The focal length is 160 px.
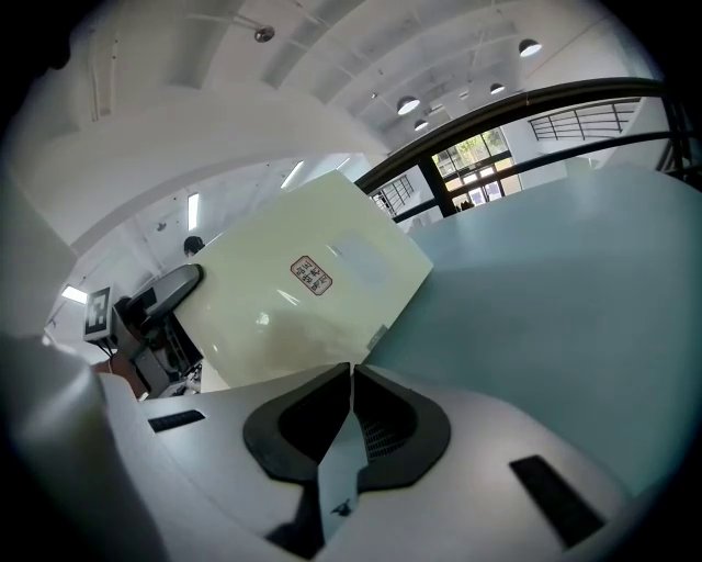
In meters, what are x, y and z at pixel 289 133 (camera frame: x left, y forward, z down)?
(1.044, 2.046, -2.398)

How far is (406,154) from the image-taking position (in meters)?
0.48

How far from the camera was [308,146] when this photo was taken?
2425 millimetres

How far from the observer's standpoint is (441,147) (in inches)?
16.72

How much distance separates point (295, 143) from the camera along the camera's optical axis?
2.16 m

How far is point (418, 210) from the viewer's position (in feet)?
2.11

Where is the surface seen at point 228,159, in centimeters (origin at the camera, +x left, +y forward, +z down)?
(134.2, 128.5, -131.0)

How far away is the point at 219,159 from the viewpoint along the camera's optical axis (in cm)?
120.2

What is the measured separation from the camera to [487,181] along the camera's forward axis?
46.1 centimetres

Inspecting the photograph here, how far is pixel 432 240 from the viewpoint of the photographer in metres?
0.43

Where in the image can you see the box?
(297, 285)
